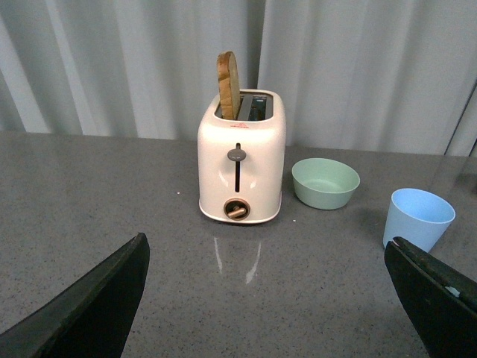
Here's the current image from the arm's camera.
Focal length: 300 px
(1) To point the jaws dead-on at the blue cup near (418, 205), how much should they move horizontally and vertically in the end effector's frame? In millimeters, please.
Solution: Move 258 mm right and 177 mm down.
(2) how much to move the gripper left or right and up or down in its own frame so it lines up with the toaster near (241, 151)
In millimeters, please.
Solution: It's 5 mm left and 86 mm down in the gripper's frame.
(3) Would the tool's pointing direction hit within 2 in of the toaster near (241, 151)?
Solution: No.
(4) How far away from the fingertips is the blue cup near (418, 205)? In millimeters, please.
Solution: The blue cup near (418, 205) is 422 mm away.
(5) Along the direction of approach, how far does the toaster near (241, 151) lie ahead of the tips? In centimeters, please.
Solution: 27.5 cm in the pointing direction.
